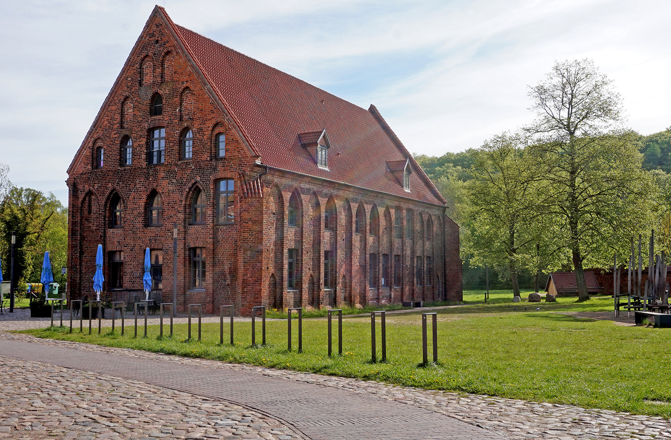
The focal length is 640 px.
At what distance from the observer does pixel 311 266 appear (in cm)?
3080

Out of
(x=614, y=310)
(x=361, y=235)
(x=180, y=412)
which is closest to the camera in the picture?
(x=180, y=412)

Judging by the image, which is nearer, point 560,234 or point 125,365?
point 125,365

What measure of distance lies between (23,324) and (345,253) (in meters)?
16.8

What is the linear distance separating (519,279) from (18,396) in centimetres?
7605

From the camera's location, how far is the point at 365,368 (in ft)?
35.7

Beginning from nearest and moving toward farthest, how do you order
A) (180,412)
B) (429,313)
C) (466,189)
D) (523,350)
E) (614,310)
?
(180,412), (429,313), (523,350), (614,310), (466,189)

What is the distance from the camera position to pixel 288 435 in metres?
6.58

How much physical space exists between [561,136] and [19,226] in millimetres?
36885

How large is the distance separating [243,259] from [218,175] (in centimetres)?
392

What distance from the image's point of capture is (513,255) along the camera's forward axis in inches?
1850

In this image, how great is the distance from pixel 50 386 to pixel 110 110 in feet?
79.9

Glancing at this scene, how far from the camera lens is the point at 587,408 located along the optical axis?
7.88 meters

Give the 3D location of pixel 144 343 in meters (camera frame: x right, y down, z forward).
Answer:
(-4.42, 2.86, 14.83)

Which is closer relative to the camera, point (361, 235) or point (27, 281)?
point (361, 235)

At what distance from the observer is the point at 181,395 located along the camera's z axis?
877cm

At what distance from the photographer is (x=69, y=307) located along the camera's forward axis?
97.2 ft

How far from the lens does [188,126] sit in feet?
95.1

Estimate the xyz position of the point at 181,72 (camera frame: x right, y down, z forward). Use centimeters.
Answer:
(-696, -669, 2906)

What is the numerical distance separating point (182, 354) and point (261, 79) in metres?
22.3

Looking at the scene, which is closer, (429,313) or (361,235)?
(429,313)

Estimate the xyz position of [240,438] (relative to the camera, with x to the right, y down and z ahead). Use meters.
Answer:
(-0.94, 2.18, 6.38)

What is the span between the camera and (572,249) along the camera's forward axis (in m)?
39.2
